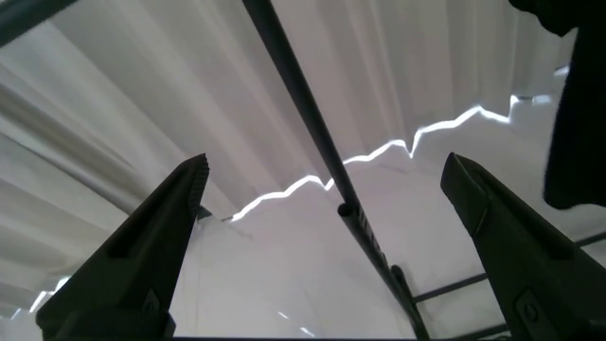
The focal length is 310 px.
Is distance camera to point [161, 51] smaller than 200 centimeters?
yes
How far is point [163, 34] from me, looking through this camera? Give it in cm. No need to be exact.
89 centimeters
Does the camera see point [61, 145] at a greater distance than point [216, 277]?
no
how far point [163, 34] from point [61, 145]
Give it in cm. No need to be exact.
58 centimeters
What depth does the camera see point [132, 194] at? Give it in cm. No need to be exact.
132 centimeters
